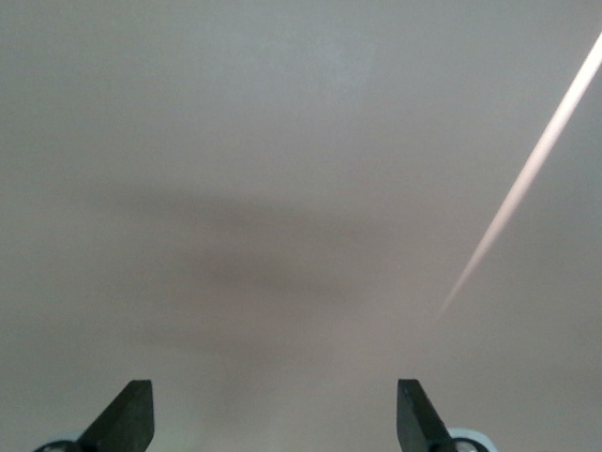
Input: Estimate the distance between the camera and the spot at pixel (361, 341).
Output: 62.2 centimetres
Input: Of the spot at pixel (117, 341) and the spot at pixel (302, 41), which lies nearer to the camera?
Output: The spot at pixel (302, 41)
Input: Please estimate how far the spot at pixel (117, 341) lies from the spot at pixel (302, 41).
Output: 48.9 centimetres
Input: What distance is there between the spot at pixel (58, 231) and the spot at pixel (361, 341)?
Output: 45.6 centimetres
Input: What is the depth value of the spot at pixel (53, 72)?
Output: 51.2 centimetres
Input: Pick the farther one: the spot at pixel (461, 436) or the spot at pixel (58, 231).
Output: The spot at pixel (461, 436)
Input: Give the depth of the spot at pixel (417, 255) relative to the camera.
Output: 59.4 centimetres
